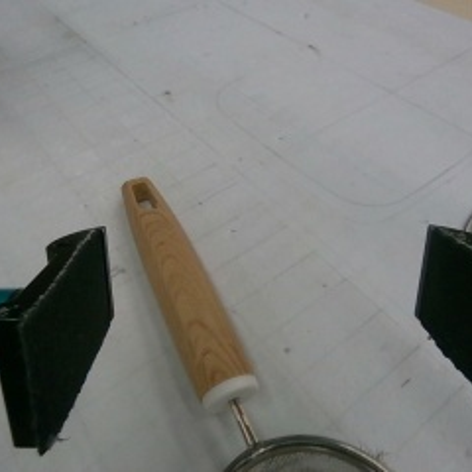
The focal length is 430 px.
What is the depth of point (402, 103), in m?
0.267
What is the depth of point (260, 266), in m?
0.191
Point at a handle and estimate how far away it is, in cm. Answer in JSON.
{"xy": [201, 329], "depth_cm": 14.7}
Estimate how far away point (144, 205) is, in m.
0.211
